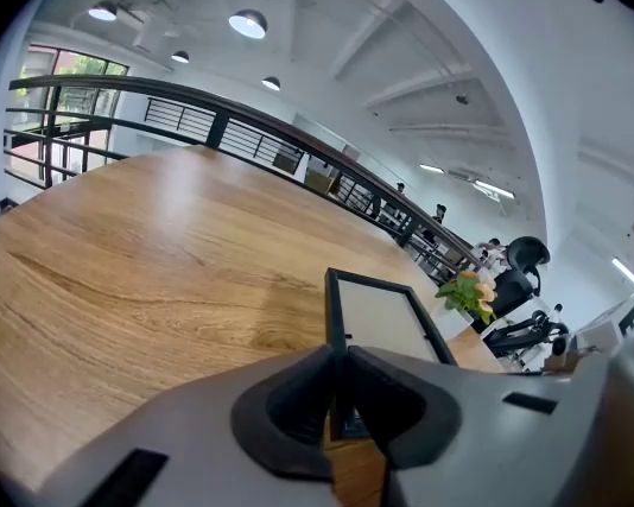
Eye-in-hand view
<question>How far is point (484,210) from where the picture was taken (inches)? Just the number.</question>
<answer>145</answer>
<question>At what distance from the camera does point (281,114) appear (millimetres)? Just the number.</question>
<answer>4617</answer>
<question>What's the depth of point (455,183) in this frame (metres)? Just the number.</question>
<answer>4.49</answer>
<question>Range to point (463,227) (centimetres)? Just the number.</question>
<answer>417</answer>
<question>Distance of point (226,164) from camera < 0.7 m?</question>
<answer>yes</answer>
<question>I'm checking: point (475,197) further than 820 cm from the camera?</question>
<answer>no</answer>
